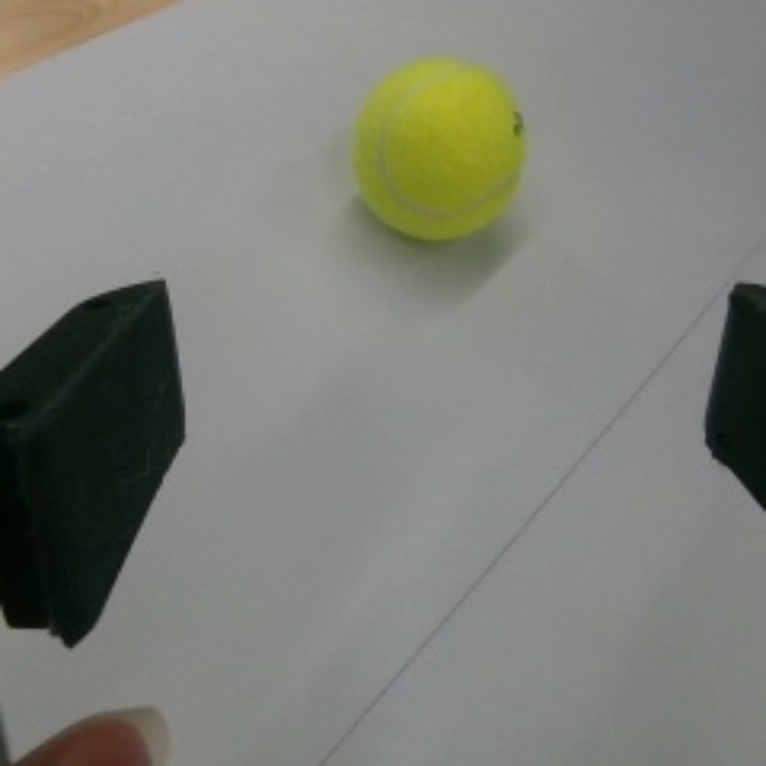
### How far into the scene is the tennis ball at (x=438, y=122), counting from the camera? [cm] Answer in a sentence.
The camera sees the tennis ball at (x=438, y=122) at a depth of 23.6 centimeters.

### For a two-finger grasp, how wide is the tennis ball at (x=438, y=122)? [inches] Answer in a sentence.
Measured across, the tennis ball at (x=438, y=122) comes to 2.4 inches.

